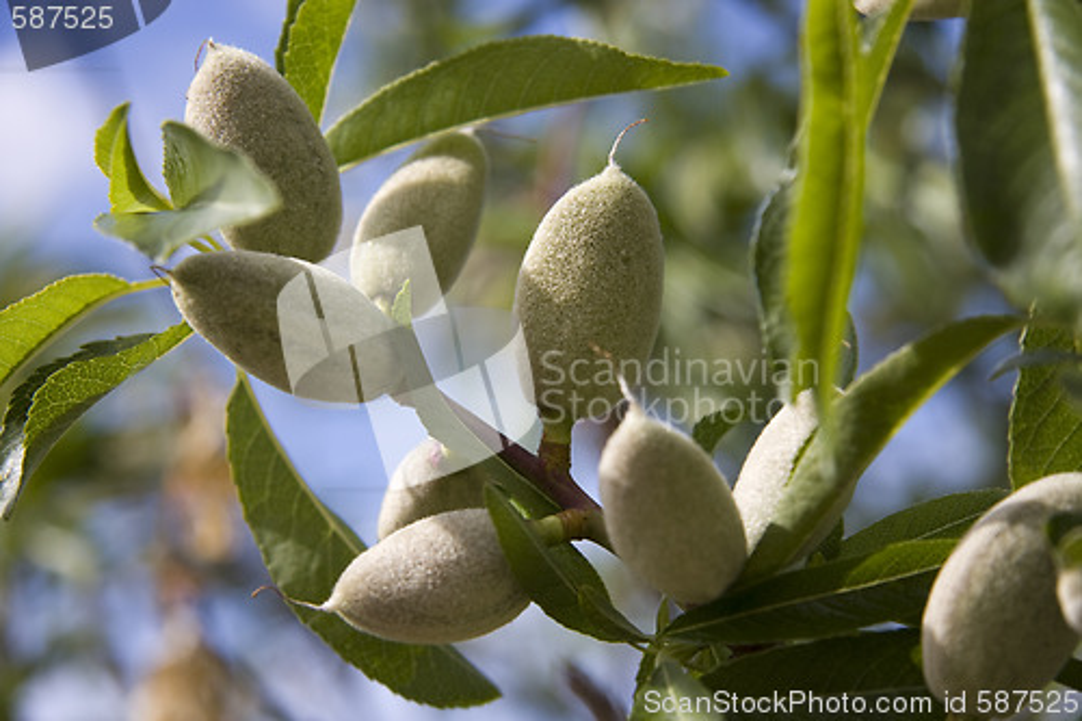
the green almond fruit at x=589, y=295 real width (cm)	1.8
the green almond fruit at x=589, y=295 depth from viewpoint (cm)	24.1
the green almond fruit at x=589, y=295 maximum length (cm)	3.3
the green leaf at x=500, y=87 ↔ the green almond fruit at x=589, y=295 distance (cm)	4.7
